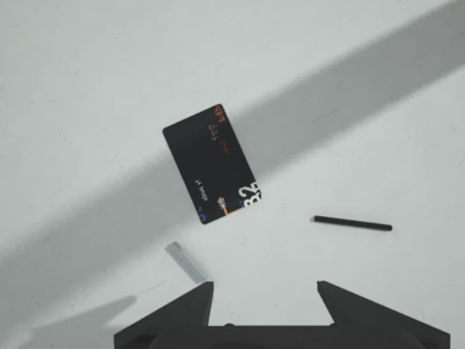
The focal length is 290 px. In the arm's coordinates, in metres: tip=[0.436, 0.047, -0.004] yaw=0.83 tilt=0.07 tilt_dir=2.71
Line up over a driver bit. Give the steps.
Driver bit: at (353, 223)
Where the gripper would land: (258, 250)
Error right in the picture ~ 0.075 m
Error up in the picture ~ 0.022 m
Picture right, in the arm's axes = (cos(yaw), sin(yaw)) = (cos(0.83), sin(0.83)) = (0.675, 0.738)
Picture up, in the arm's axes = (-sin(yaw), cos(yaw)) = (-0.738, 0.675)
Move = error right * picture right + error up * picture up = 0.075 * (0.675, 0.738) + 0.022 * (-0.738, 0.675) = (0.034, 0.070) m
New position = tip + move = (0.436, 0.047) + (0.034, 0.070) = (0.470, 0.117) m
Length of the move = sqrt(0.034**2 + 0.070**2) = 0.078 m
Lined up already (within 0.02 m)? 0.078 >= 0.02, so no
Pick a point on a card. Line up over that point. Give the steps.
Card: at (212, 163)
Where the gripper would land: (258, 250)
Error right in the picture ~ -0.036 m
Error up in the picture ~ 0.070 m
Picture right, in the arm's axes = (cos(yaw), sin(yaw)) = (cos(0.83), sin(0.83)) = (0.675, 0.738)
Picture up, in the arm's axes = (-sin(yaw), cos(yaw)) = (-0.738, 0.675)
Move = error right * picture right + error up * picture up = -0.036 * (0.675, 0.738) + 0.070 * (-0.738, 0.675) = (-0.076, 0.021) m
New position = tip + move = (0.436, 0.047) + (-0.076, 0.021) = (0.360, 0.068) m
Length of the move = sqrt((-0.076)**2 + 0.021**2) = 0.079 m
Lined up already (within 0.02 m)? 0.079 >= 0.02, so no
